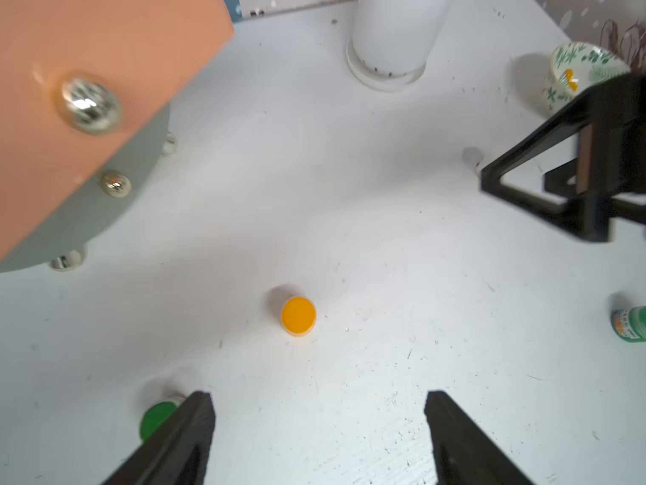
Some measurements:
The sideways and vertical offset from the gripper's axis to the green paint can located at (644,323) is 13.1 in right and 4.5 in down.
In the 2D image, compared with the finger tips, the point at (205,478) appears lower.
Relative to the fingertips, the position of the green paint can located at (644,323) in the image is higher.
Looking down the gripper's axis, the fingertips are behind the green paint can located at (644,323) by 6.4 in.
